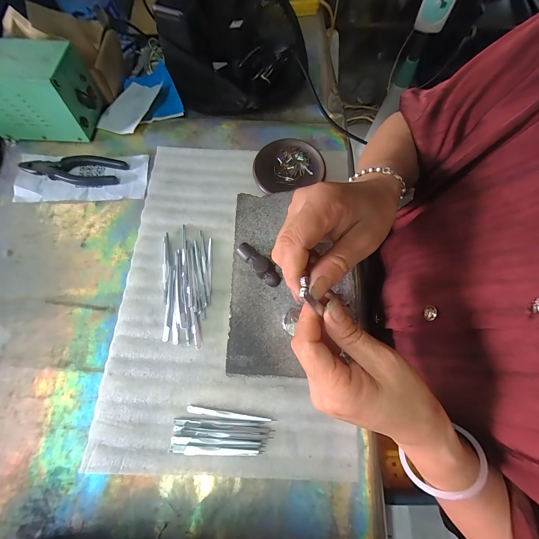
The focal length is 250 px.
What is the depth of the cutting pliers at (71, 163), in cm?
40.9
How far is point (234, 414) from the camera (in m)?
0.31
